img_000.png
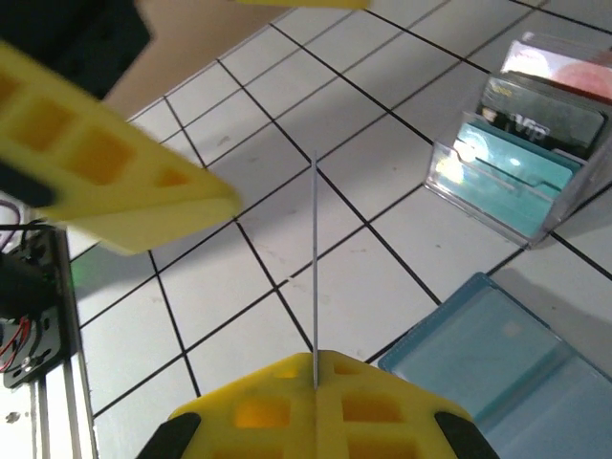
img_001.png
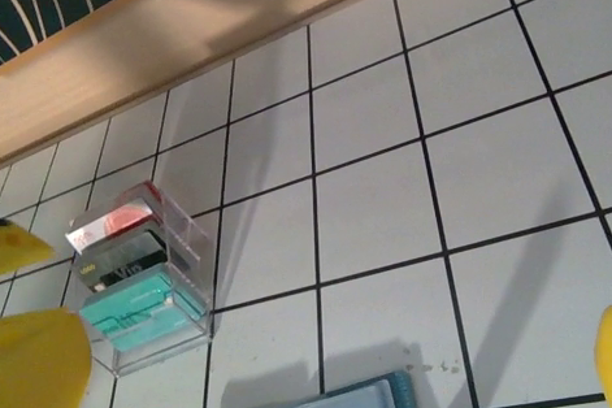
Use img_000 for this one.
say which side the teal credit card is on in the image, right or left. Right
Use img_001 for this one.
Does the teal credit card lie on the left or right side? Left
